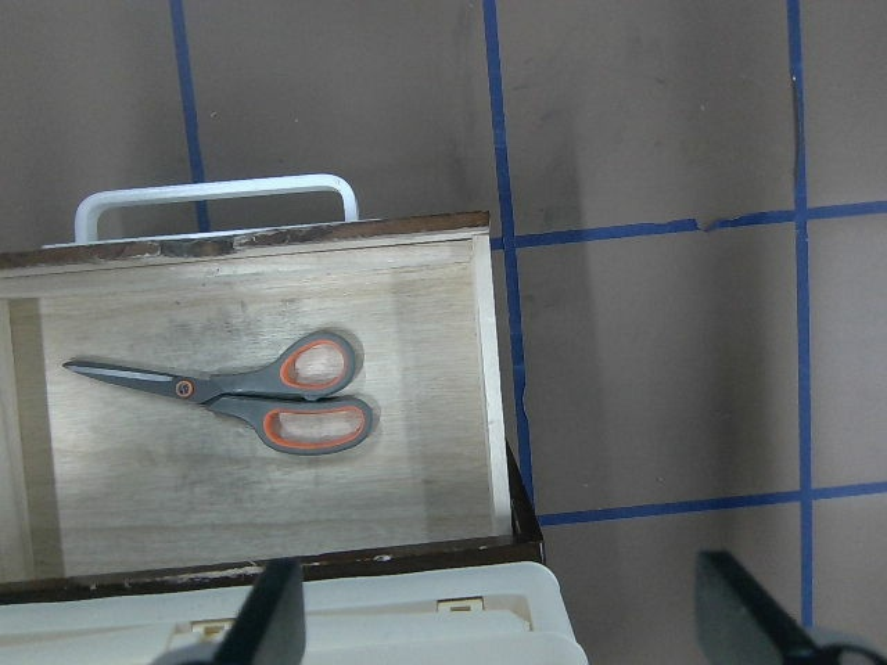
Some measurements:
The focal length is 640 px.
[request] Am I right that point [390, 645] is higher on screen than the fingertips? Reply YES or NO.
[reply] NO.
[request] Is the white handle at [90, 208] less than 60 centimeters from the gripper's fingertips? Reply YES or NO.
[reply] YES.
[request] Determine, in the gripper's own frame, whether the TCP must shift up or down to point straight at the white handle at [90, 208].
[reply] Up.
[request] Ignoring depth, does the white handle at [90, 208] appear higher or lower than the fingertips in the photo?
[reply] Higher.
